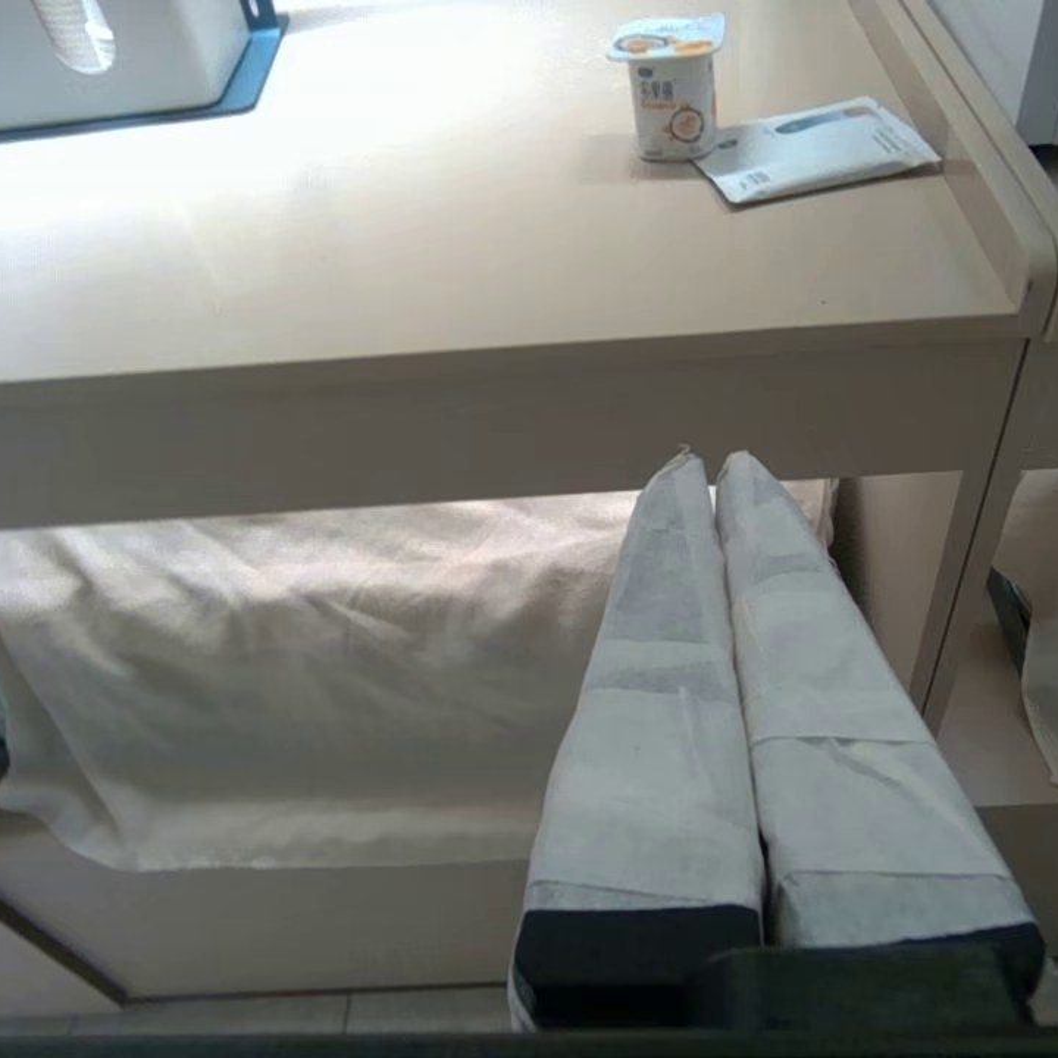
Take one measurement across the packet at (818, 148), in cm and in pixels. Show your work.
Real span ≈ 12.2 cm
Edges: (705, 174), (912, 128)
Apparent span = √((912 − 705)² + (174 − 128)²) = 212 px
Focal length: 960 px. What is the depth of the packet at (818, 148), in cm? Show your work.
Distance from the camera = focal length × real span / apparent span = 960 × 12.2 / 212 = 55.2 cm
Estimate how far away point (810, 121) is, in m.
0.560
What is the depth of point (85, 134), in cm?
63.7
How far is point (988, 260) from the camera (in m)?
0.458
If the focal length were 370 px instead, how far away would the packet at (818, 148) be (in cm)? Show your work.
Distance from the camera = focal length × real span / apparent span = 370 × 12.2 / 212 = 21.3 cm
